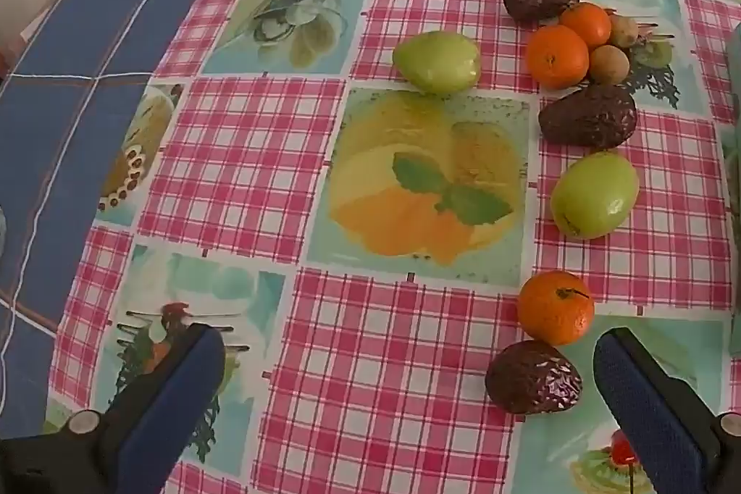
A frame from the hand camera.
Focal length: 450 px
Operator: Which is safer from a crop that removes the top part of the photo, the dark wrinkled fruit near column 528, row 375 or the green fruit near column 440, row 61?
Robot: the dark wrinkled fruit
Operator: If this photo were cut into a left photo and a right photo, which one, left or right, would the dark wrinkled fruit near column 528, row 375 mostly fit into?
Robot: right
